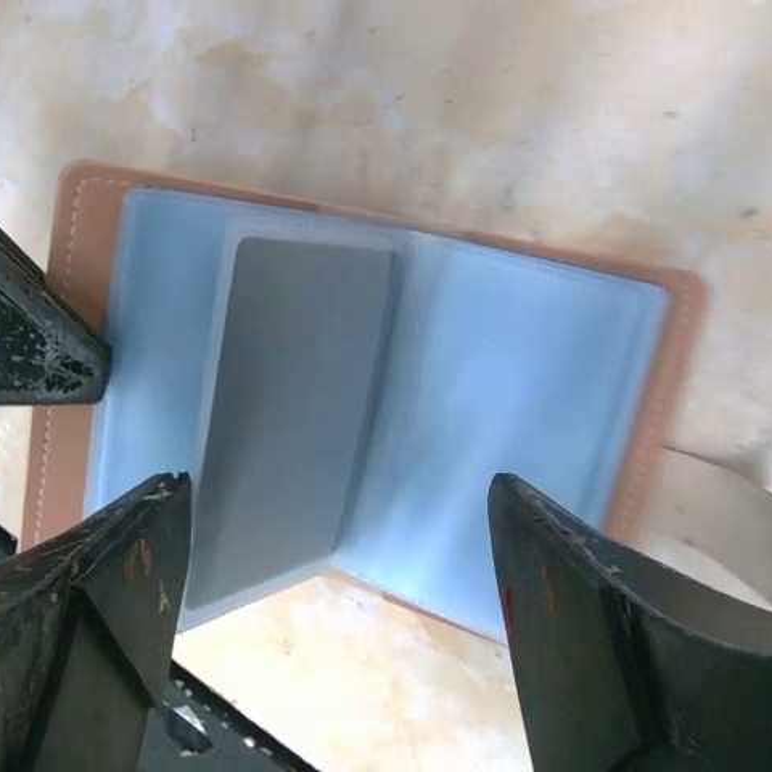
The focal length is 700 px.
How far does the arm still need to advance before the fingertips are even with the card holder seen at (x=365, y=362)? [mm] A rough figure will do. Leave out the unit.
39
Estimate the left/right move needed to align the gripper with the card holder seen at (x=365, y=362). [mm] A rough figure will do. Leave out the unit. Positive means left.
-7
